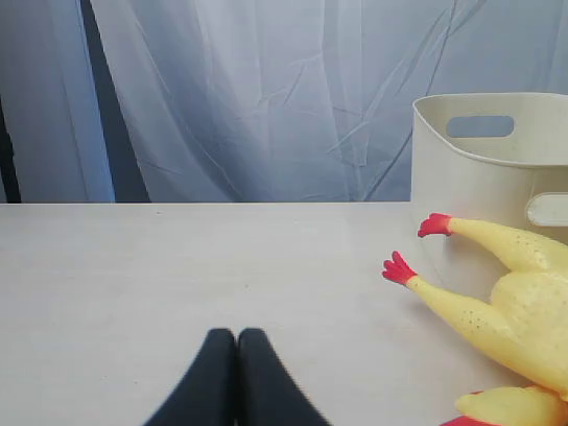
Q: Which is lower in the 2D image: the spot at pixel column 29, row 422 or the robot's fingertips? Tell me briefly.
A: The spot at pixel column 29, row 422 is lower in the 2D image.
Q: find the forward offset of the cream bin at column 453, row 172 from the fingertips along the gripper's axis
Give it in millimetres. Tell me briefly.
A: That'd be 322 mm.
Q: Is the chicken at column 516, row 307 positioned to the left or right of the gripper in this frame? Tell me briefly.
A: Easy: right.
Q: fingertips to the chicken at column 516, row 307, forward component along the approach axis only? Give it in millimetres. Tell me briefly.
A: Roughly 195 mm ahead of the tips.
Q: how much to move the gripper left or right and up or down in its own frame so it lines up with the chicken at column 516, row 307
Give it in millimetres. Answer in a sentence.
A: Move the gripper 181 mm to the right and 95 mm down.
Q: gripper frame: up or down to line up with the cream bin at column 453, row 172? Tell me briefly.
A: Move down.
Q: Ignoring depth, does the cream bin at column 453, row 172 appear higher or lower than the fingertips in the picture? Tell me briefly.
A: In the picture, the cream bin at column 453, row 172 appears higher than the fingertips.
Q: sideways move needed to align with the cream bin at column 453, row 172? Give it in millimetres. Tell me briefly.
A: From here, 183 mm to the right.
